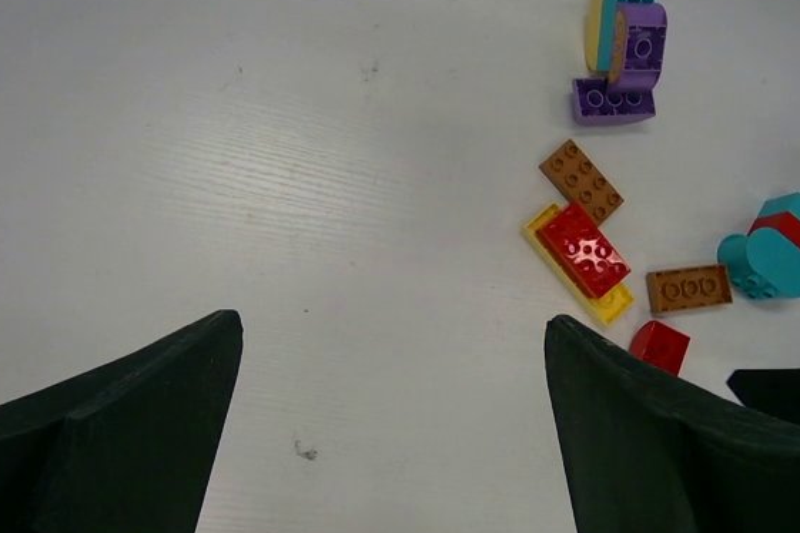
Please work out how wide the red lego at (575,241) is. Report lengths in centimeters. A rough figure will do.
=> 4 cm.
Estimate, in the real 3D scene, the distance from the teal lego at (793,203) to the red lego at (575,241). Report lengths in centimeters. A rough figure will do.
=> 19 cm.
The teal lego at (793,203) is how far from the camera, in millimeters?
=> 422 mm.
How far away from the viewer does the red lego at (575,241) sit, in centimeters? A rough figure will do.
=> 39 cm.
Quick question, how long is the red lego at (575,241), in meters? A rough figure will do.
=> 0.06 m.
